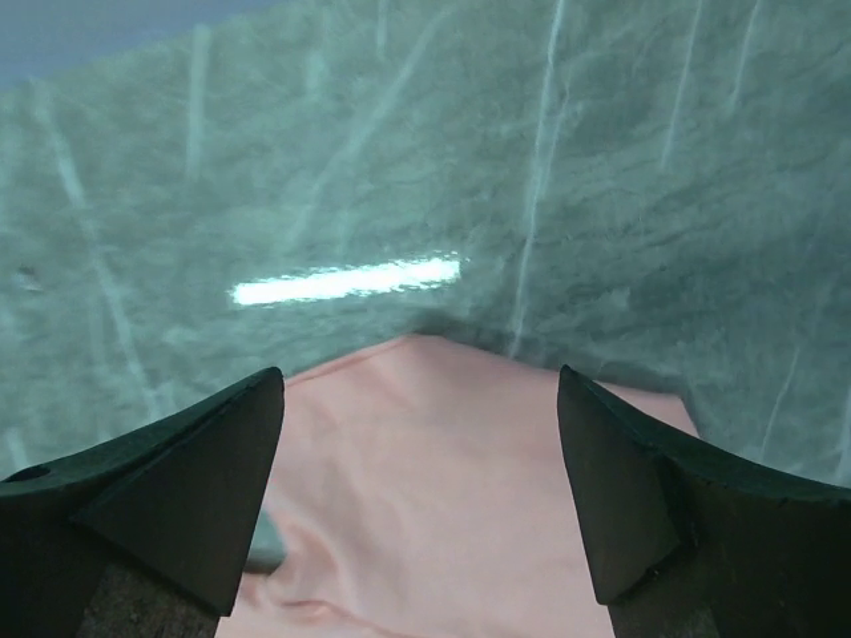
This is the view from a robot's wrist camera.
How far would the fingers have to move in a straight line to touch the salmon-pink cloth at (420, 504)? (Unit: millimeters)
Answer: 96
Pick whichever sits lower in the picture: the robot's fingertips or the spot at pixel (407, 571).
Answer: the spot at pixel (407, 571)
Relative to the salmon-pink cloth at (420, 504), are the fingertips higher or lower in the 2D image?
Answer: higher
